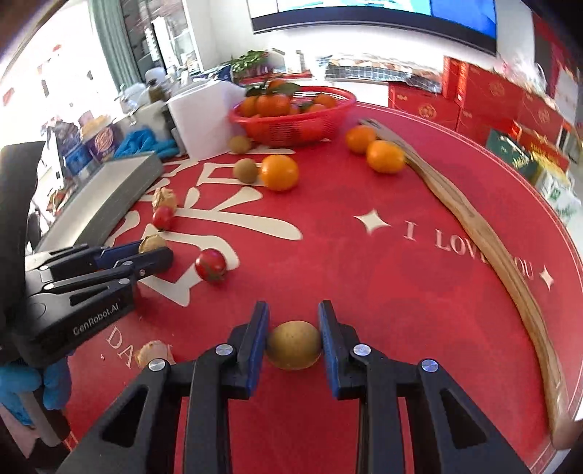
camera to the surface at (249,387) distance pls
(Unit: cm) About 6.4 centimetres
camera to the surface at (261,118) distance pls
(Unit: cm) About 20.8 centimetres
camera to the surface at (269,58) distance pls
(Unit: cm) About 134.8 centimetres
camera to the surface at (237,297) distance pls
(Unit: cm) About 14.5 centimetres
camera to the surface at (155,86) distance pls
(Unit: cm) About 23.7 centimetres
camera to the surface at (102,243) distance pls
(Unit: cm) About 20.4 centimetres
